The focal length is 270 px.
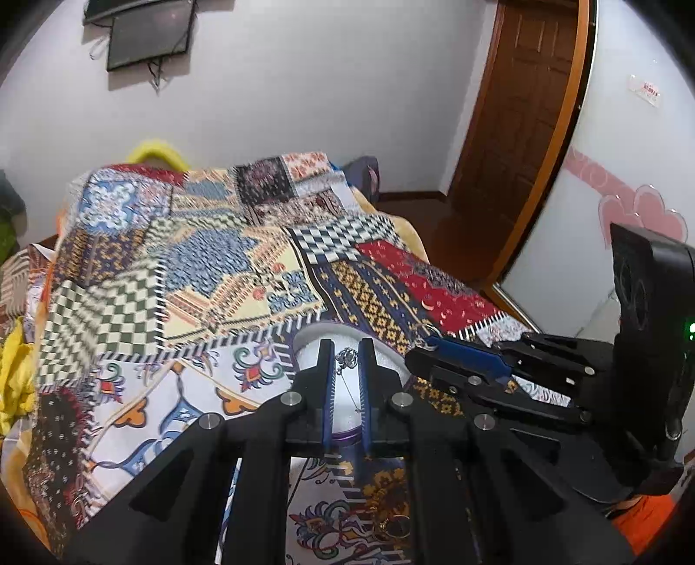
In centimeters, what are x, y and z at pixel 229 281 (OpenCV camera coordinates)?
(-12.8, 0.2, 26.6)

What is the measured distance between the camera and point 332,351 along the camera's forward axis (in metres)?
0.111

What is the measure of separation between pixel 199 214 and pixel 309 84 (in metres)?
1.086

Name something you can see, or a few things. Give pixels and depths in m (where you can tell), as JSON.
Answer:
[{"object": "silver pendant", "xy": [346, 357]}, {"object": "wooden door", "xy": [517, 131], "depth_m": 1.318}]

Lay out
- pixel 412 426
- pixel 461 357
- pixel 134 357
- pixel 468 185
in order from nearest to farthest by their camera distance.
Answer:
pixel 412 426 < pixel 461 357 < pixel 134 357 < pixel 468 185

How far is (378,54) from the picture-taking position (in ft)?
3.616

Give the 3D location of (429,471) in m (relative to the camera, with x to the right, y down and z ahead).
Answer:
(0.019, 0.046, 0.050)

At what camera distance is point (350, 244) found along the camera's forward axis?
396 mm

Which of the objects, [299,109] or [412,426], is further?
[299,109]

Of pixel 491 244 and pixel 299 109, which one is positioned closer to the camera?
pixel 299 109

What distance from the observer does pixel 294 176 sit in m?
0.641

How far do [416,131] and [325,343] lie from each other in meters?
1.893

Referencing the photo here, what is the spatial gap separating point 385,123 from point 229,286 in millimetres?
1600

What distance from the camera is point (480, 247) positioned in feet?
5.849

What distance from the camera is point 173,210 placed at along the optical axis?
0.441 m

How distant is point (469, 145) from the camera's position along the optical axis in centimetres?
171.7

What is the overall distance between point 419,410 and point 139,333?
10.47 inches

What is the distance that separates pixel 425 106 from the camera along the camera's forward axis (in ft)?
4.894
